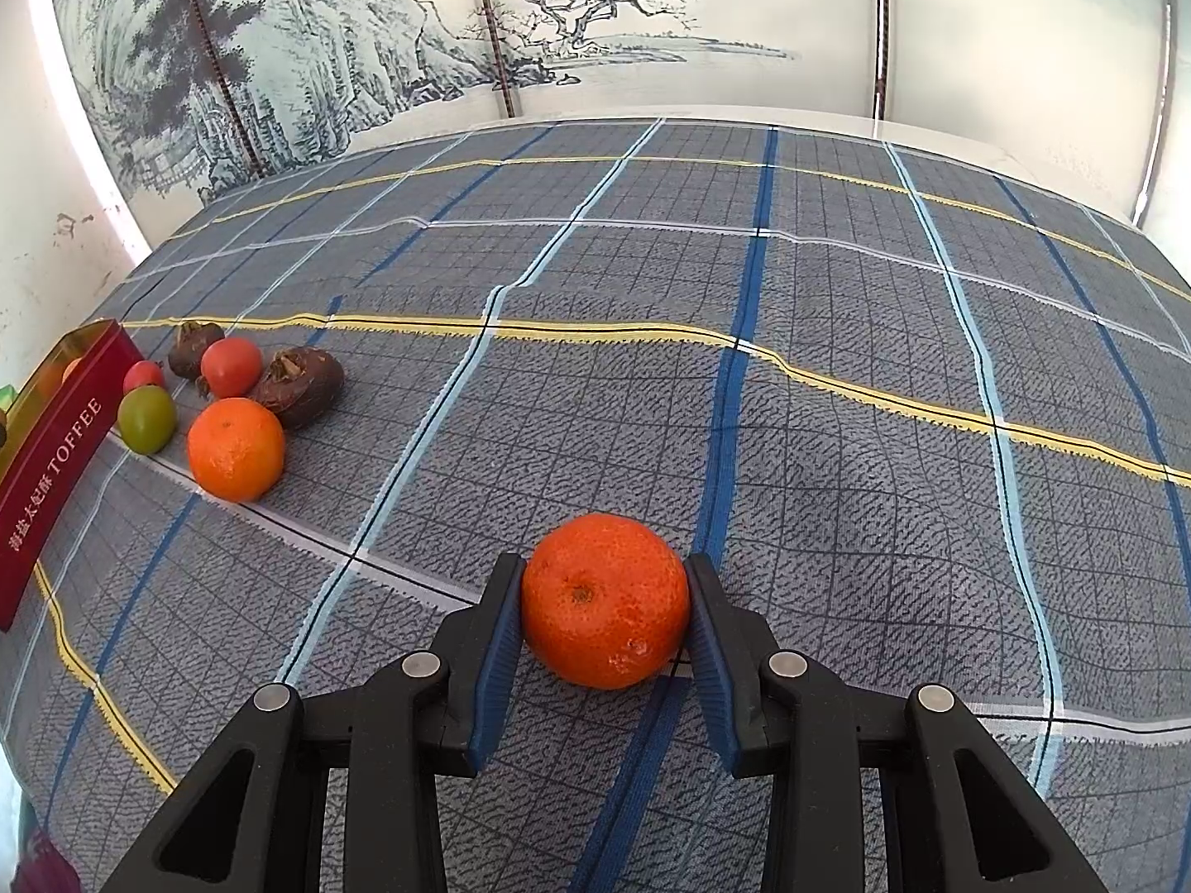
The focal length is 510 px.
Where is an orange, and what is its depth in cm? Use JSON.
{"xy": [606, 604], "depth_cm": 9.7}
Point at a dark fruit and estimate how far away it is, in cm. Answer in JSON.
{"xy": [298, 388], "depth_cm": 17.6}
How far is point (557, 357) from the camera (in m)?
0.195
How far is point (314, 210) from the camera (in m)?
0.397
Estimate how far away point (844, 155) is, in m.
0.320
